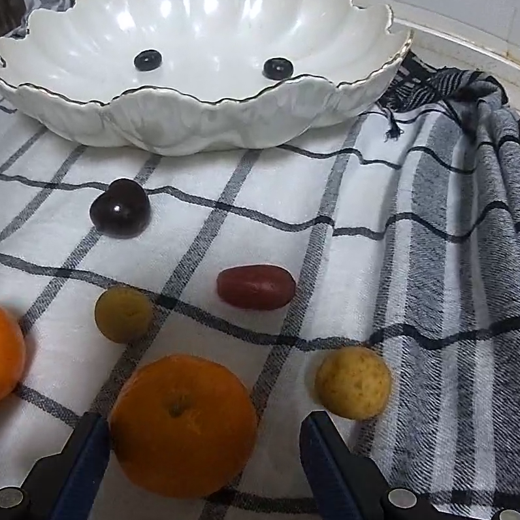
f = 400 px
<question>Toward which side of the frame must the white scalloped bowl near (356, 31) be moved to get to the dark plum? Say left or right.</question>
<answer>left</answer>
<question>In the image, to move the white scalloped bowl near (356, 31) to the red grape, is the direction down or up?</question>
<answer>down</answer>
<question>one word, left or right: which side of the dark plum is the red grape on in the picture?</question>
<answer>right</answer>
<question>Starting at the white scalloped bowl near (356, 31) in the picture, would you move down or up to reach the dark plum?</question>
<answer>down</answer>
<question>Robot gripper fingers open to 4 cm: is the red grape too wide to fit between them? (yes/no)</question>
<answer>no</answer>
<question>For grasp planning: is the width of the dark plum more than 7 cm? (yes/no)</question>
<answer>no</answer>
